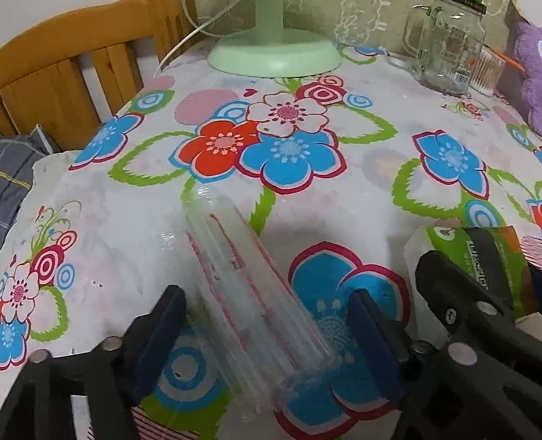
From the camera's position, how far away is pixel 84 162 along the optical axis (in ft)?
0.605

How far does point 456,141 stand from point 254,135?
18.7 cm

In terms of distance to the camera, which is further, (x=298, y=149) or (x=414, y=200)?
(x=298, y=149)

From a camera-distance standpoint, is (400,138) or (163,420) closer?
(163,420)

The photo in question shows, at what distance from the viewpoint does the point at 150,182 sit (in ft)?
0.551

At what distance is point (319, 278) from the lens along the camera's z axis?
0.423ft

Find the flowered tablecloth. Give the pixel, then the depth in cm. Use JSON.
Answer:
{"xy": [351, 184], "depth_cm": 16.7}

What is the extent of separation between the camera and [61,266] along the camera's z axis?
0.127m

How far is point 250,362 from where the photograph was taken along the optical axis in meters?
0.097

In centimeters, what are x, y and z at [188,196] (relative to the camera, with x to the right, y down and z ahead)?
(-5.0, -1.4, 16.0)

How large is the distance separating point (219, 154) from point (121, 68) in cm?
41.7

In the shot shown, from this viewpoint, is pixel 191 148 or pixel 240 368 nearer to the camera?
pixel 240 368

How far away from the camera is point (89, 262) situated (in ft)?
0.429

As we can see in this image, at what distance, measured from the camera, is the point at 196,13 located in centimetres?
35.0

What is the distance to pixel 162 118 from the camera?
0.217 meters

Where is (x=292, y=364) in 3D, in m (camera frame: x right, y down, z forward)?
(0.008, 0.055, 0.093)

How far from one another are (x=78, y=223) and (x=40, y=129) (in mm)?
667

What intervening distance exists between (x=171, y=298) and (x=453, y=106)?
0.341 meters

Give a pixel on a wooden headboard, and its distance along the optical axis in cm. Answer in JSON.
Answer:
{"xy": [58, 77], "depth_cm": 41.3}
